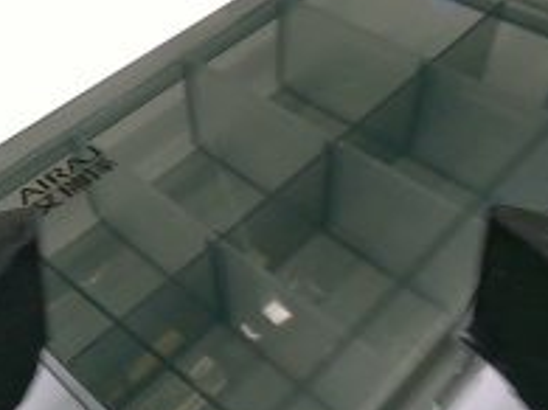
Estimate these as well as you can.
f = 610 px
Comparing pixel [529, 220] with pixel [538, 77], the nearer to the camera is pixel [529, 220].
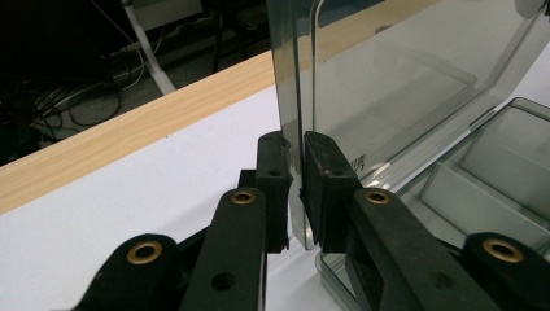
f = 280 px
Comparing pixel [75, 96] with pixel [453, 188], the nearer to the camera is pixel [453, 188].
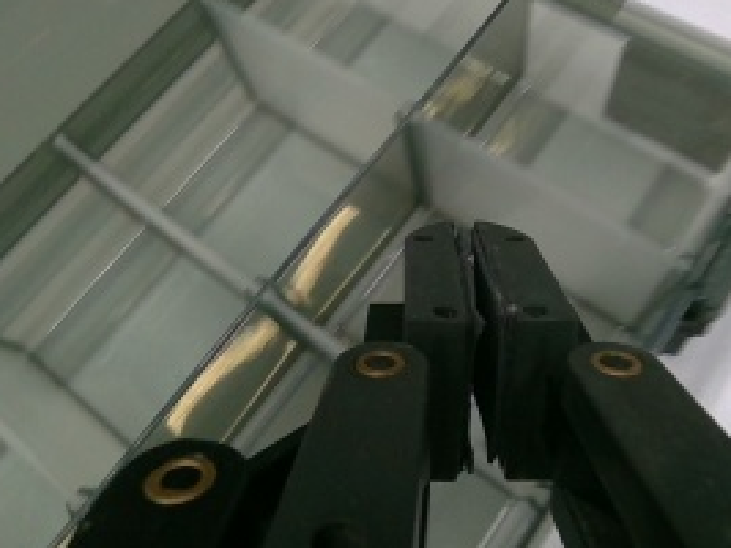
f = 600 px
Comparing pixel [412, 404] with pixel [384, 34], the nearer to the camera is pixel [412, 404].
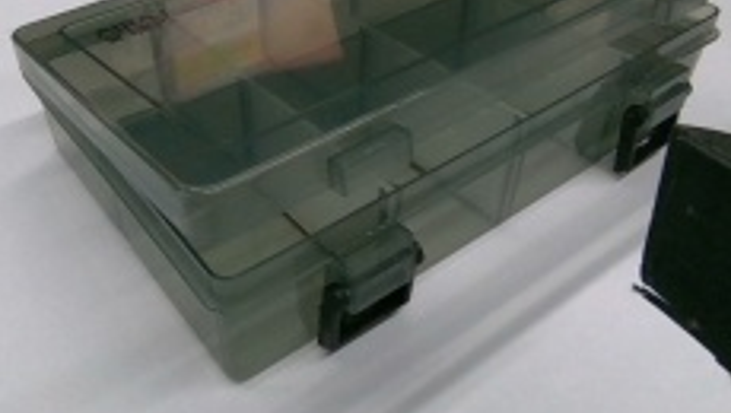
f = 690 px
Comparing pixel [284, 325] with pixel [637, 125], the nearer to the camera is pixel [284, 325].
